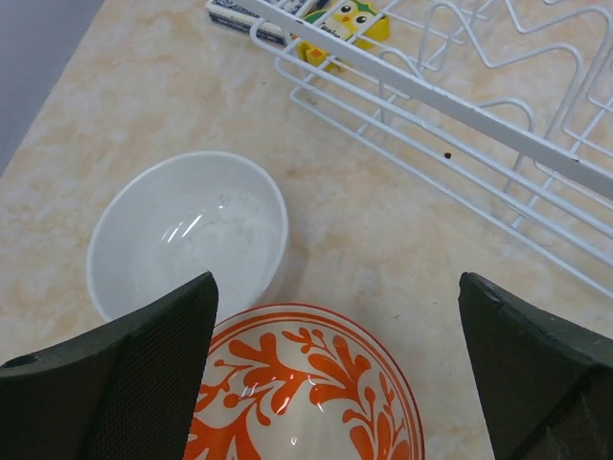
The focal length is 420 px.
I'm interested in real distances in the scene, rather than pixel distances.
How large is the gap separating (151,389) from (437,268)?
180 millimetres

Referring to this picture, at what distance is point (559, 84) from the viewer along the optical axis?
0.907 feet

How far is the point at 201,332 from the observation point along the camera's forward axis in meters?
0.133

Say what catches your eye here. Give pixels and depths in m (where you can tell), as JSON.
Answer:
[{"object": "wire dish rack", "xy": [500, 125]}, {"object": "white bowl", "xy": [187, 230], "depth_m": 0.267}, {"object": "orange-patterned bowl", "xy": [307, 392], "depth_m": 0.211}]

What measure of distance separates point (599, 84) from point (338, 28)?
0.192 metres

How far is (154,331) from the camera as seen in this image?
10.2 cm

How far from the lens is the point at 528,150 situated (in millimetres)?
139

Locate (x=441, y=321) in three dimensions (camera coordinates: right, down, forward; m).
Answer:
(0.075, 0.051, 0.226)

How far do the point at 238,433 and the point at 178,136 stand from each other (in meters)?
0.221

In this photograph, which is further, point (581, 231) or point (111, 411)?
point (581, 231)

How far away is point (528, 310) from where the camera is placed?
10.3 centimetres

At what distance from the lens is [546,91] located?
27.6 cm

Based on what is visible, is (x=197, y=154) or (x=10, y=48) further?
(x=10, y=48)

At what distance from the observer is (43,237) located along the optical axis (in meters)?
0.311

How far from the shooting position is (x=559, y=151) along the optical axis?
130 millimetres

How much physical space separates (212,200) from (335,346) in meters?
0.127

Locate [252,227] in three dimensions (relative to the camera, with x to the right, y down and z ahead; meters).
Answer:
(-0.034, -0.002, 0.264)

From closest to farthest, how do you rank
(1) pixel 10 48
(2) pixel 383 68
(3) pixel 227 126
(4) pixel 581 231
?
1. (2) pixel 383 68
2. (4) pixel 581 231
3. (3) pixel 227 126
4. (1) pixel 10 48
